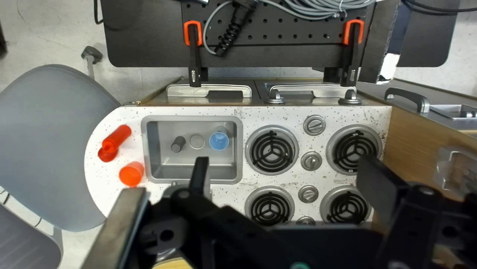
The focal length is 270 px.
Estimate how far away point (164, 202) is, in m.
0.114
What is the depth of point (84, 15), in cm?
109.8
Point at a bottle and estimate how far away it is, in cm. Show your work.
Pixel: (117, 138)
Edge pixels: (101, 160), (125, 124)
Size in the image = sqrt((125 - 101)^2 + (160 - 124)^2) = 43 px
Real size: about 9.9 cm
Depth = focal length * real size / size in the image = 270 * 9.9 / 43 = 62.2 cm
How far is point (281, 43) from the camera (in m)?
0.457
